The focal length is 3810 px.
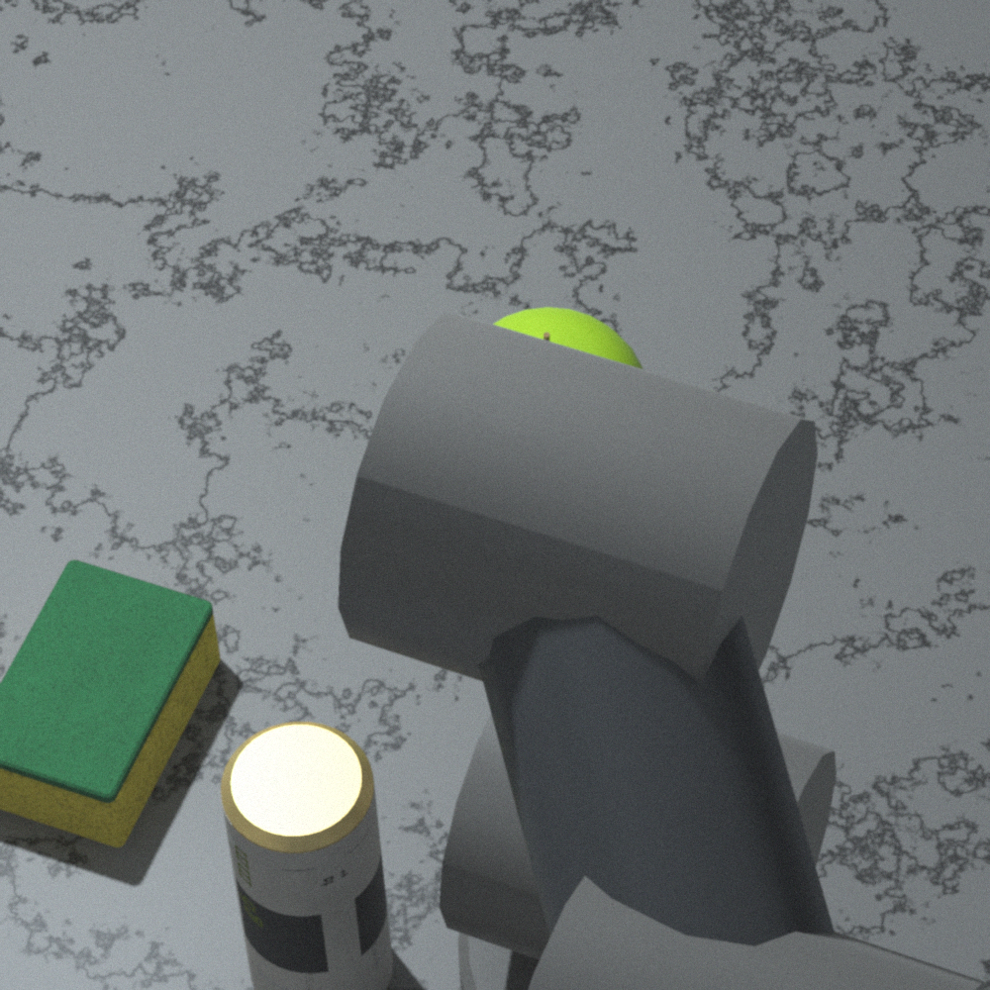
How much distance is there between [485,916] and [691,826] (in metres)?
0.283

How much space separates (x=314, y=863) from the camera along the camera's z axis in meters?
1.305

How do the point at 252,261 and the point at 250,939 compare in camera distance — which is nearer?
the point at 250,939

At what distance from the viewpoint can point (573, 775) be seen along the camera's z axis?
3.429ft

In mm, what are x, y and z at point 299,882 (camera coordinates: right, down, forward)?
(-68, 134, 1314)

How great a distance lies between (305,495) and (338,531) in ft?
0.075

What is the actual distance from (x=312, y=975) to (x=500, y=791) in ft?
0.414

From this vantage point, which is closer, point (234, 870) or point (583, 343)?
point (234, 870)

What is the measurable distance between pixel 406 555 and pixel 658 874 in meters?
0.116

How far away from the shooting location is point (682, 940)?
102.0 cm

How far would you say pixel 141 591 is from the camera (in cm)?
147.6

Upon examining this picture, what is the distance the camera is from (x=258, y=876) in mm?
1319

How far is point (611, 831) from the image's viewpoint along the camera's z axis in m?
1.037

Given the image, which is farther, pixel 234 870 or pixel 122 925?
pixel 122 925

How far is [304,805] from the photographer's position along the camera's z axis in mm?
1304

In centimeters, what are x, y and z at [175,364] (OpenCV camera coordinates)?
(-13.4, -5.4, 159.2)

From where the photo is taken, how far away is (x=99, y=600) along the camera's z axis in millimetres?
1474
